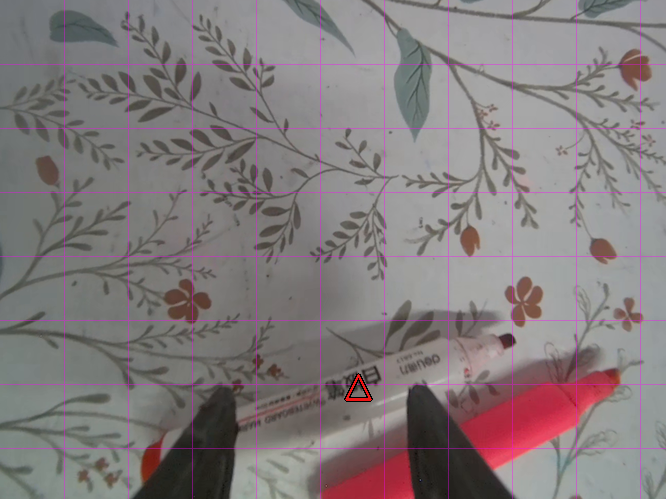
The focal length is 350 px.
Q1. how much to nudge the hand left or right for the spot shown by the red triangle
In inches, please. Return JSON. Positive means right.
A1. {"right_in": 0.5}

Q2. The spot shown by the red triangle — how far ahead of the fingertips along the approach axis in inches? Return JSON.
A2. {"answer_in": 0.7}

